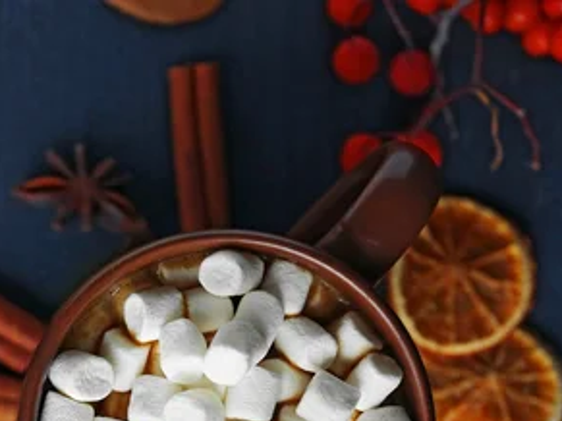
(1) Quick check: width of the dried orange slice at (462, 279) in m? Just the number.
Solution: 0.040
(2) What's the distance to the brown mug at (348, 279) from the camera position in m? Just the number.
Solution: 0.447
